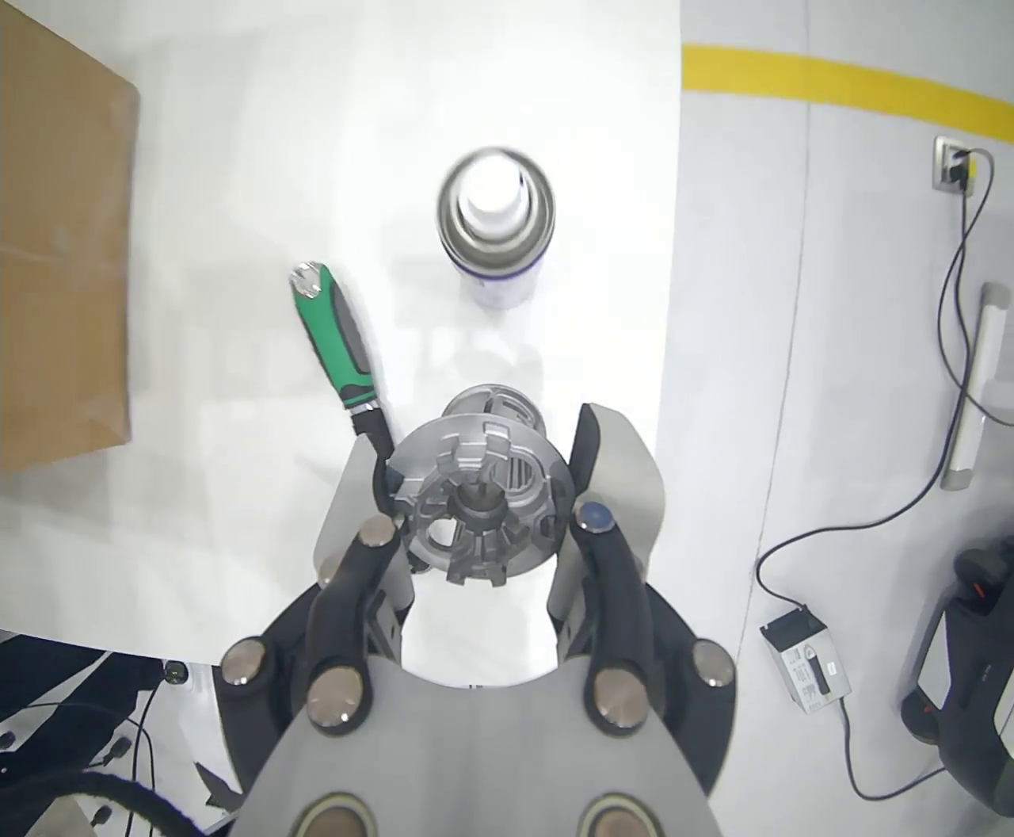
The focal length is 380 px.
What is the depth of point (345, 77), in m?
0.220
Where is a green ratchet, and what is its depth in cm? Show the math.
Position in the image: (331, 340)
Edges: (324, 369), (365, 351)
Span in pixels = √((365 − 324)² + (369 − 351)²) = 45 px
True span ≈ 2.6 cm
Depth = focal length × true span / span in pixels = 380 × 2.6 / 45 = 22.0 cm
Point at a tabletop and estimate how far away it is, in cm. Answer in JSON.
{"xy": [236, 120], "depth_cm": 22.7}
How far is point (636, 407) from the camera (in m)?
0.242
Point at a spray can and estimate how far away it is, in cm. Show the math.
Position in the image: (495, 231)
Edges: (438, 228), (553, 228)
Span in pixels = 553 − 438 = 115 px
True span ≈ 4.3 cm
Depth = focal length × true span / span in pixels = 380 × 4.3 / 115 = 14.2 cm
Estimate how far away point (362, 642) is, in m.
0.066
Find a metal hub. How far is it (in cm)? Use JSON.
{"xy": [472, 507], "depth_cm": 11.2}
